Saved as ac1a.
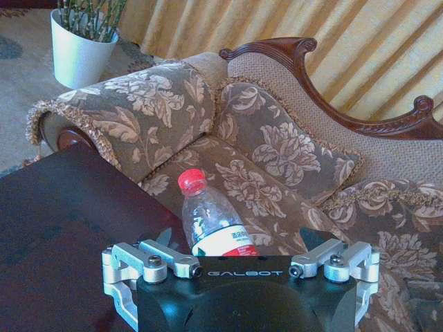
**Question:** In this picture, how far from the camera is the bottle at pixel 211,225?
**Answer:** Looks like 27.7 centimetres.

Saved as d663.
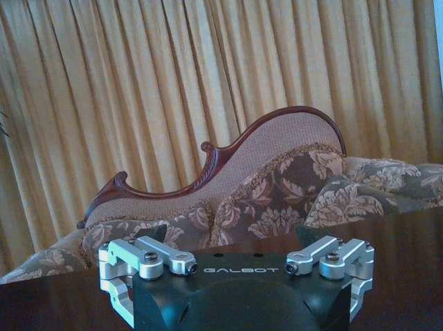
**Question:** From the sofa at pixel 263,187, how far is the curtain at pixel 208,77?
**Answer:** About 108.8 centimetres apart.

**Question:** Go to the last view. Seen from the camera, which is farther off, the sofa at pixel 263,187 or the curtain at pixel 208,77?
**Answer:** That's the curtain.

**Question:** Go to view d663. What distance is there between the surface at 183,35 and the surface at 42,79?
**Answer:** About 117.4 centimetres apart.

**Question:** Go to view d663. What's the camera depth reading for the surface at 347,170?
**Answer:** Close to 133.0 centimetres.

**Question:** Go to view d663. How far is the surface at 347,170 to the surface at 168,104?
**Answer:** About 139.5 centimetres, straight-line.

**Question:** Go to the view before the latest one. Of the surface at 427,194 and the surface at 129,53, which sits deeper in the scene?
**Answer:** The surface at 129,53, by depth.

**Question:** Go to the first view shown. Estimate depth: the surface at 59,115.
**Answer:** 69.1 centimetres from the camera.

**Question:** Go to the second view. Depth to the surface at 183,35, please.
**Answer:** The surface at 183,35 sits about 203.5 centimetres away.

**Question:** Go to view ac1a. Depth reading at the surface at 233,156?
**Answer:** I'd say 115.6 centimetres.

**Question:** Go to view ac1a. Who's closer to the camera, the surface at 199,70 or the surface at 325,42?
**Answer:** Going with the surface at 199,70.

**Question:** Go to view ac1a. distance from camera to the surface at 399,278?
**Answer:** Depth: 115.1 centimetres.

